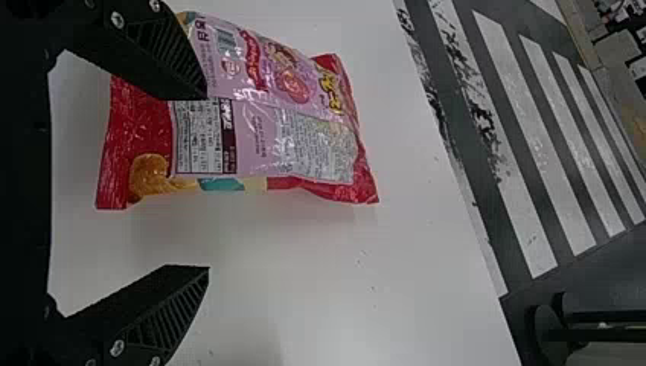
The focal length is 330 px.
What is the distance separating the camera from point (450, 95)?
2173mm

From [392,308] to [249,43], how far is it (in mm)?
285

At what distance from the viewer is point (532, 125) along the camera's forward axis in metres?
2.832

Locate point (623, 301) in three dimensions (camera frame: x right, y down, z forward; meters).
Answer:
(2.413, 0.977, 2.683)

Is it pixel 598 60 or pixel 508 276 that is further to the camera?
pixel 598 60

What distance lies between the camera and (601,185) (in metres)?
3.374

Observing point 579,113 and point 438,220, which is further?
point 579,113

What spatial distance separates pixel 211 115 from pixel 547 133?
3496 millimetres

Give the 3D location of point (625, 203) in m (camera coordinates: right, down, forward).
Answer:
(3.292, 0.244, 3.635)

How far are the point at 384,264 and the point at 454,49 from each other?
99.71 inches

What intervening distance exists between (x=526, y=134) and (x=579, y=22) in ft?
12.955

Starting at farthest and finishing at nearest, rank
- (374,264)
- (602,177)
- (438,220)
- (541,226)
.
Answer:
(602,177) → (541,226) → (438,220) → (374,264)

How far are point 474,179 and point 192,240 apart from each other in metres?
2.001

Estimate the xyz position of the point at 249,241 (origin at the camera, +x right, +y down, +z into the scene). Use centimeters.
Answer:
(-6.6, 5.0, 27.7)

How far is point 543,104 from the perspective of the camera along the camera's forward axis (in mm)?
3206

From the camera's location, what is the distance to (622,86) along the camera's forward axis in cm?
549.9

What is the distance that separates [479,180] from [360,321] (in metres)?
1.925

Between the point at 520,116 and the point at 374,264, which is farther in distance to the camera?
the point at 520,116

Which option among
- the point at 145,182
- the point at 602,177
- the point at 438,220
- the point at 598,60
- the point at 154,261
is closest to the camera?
the point at 145,182

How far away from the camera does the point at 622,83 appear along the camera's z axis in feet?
18.176

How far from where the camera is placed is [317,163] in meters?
0.276

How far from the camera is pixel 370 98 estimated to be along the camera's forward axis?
1.441 feet

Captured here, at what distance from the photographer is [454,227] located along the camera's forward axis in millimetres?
446
